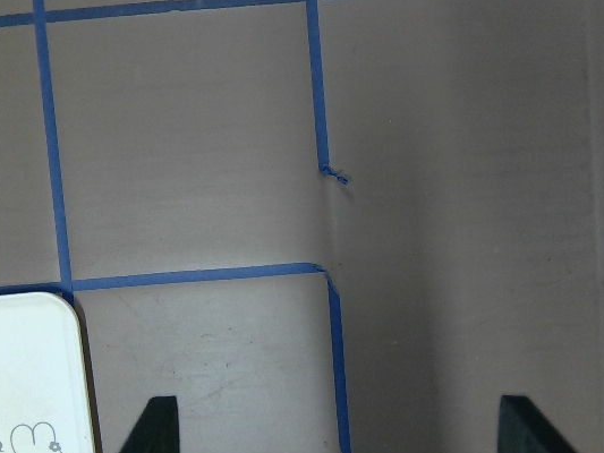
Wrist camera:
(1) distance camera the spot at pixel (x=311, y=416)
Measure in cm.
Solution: It's about 48.5 centimeters away.
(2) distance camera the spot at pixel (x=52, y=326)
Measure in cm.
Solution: Maybe 47.8 centimeters.
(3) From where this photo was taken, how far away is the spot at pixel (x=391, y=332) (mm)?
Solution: It's about 479 millimeters away.
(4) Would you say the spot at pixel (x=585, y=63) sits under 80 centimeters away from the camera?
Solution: Yes.
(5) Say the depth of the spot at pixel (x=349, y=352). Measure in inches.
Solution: That's 18.9 inches.
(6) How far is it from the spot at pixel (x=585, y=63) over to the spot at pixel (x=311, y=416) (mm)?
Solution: They're about 400 millimeters apart.
